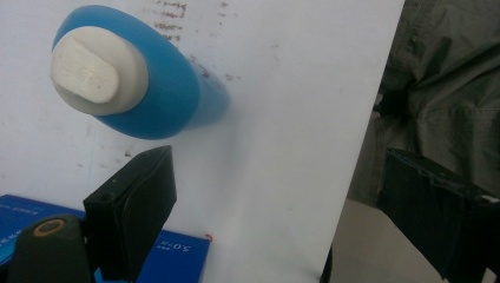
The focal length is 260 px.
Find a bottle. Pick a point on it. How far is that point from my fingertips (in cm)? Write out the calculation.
Where the fingertips would meet: at (271, 158), depth ≈ 11.4 cm
Bottle: at (125, 79), depth ≈ 9.1 cm
Ahead = object depth - fingertip depth = 9.1 - 11.4 = -2.3 cm
Right of the fingertips ≈ -5.4 cm
Down from the fingertips ≈ -3.0 cm
Straight-line distance = √(ahead² + right² + down²) = √((-2.3)² + (-5.4)² + (-3.0)²) = 6.6 cm
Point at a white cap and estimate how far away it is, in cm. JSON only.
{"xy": [98, 66], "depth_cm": 8.7}
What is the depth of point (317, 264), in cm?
31.0
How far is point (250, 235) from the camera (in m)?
0.304
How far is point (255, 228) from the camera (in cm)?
30.3
